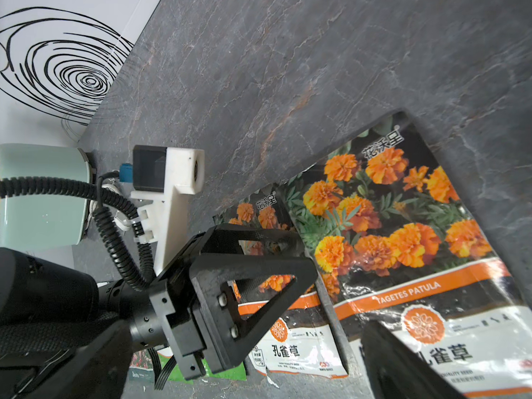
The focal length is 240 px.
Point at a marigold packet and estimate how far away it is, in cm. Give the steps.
Position in the image: (414, 271)
Edges: (349, 340), (491, 247)
Size in the image = √((491 - 349)² + (340 - 247)²) = 170 px
Actual size ≈ 11.6 cm
Depth = focal length · actual size / size in the image = 240 · 11.6 / 170 = 16.4 cm
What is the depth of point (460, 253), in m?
0.15
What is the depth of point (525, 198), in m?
0.14
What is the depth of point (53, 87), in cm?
54.5
